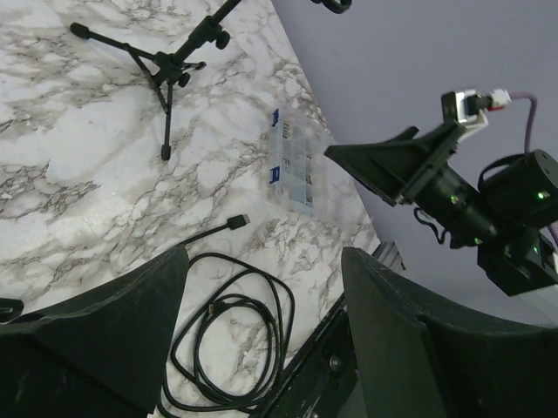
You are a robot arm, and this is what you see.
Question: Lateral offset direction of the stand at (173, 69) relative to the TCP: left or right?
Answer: left

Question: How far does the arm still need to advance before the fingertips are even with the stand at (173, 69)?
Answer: 0.352 m

